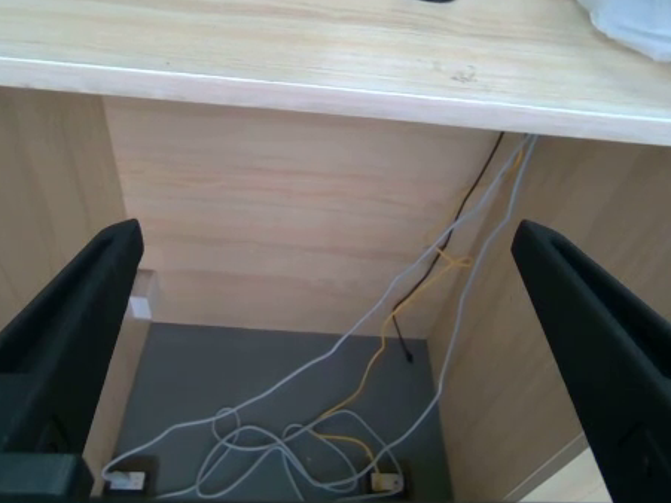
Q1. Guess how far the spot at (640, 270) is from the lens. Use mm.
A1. 646 mm.

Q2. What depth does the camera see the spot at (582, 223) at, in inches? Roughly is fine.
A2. 30 in.

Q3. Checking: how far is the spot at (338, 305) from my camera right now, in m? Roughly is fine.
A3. 1.26 m.

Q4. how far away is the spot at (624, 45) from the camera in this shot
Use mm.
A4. 413 mm.

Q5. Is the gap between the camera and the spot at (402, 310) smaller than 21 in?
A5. No.

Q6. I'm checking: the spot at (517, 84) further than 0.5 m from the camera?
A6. No.

